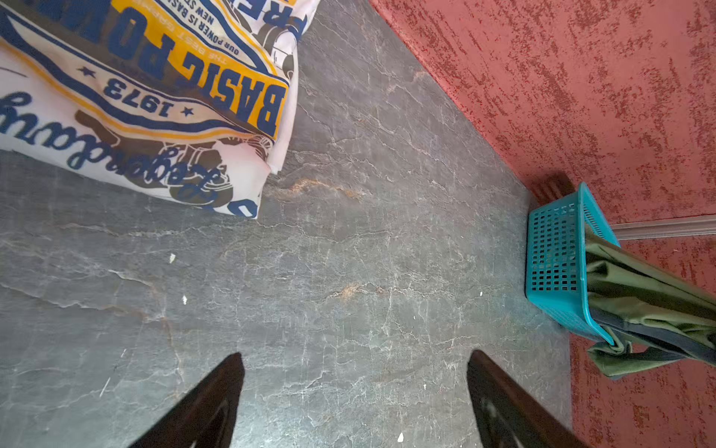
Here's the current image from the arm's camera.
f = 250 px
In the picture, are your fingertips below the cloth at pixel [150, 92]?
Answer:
Yes.
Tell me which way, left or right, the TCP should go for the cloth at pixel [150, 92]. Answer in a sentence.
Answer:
I'm going with left.
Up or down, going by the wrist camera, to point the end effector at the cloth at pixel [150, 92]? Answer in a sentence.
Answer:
The gripper should go up.
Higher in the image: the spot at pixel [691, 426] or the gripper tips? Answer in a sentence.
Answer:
The gripper tips are higher in the image.
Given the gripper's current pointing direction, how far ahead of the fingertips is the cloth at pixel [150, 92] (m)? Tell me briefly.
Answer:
Around 0.122 meters forward.
